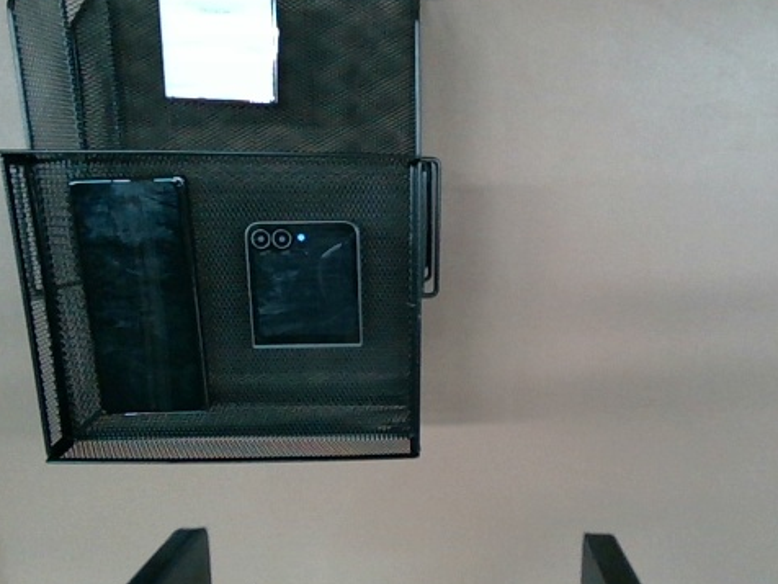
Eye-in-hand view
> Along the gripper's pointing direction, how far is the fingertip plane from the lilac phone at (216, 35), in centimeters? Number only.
28.7
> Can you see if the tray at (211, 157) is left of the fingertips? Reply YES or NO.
YES
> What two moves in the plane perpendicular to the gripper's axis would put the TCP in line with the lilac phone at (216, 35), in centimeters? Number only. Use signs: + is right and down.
(-13.9, -21.9)
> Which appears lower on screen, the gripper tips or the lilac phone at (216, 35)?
the gripper tips
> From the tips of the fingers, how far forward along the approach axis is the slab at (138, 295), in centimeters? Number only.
24.8
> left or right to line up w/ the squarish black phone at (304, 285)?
left
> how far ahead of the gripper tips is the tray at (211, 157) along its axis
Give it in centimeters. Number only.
24.4
